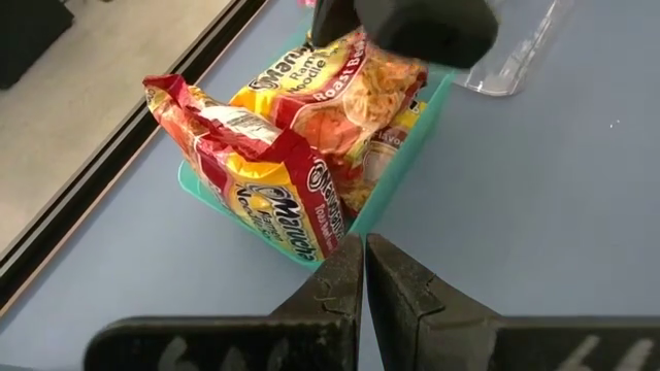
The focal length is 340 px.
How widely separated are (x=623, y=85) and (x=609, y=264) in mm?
152

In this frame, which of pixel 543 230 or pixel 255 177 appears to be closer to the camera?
pixel 255 177

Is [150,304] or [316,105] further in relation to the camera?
[150,304]

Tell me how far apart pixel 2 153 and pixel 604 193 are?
7.478 ft

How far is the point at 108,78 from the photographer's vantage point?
1709 mm

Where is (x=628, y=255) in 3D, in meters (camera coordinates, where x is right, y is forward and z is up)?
(0.189, 0.211, -0.043)

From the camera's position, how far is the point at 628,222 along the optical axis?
22.0 centimetres

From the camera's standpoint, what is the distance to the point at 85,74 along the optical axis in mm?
1764

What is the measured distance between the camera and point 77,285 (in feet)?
0.896

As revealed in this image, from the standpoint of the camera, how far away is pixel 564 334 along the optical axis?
0.116ft

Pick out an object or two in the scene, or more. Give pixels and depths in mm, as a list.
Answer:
- teal bin [388,177]: 216 mm

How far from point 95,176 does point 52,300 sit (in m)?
0.110

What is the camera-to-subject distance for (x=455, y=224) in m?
0.240

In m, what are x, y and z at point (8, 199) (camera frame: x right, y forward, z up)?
(-1.451, 1.480, -0.049)

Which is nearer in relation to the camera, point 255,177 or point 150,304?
point 255,177

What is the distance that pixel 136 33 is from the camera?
1.836 meters

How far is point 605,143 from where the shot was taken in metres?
0.245

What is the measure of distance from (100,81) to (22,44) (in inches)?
22.56
